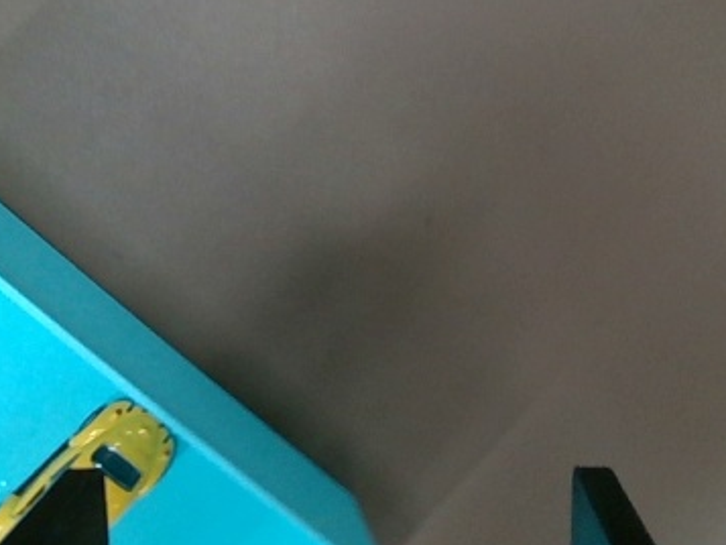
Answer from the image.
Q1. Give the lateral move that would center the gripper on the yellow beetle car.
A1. Left by 11.4 centimeters

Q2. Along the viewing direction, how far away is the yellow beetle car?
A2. About 36.6 centimeters

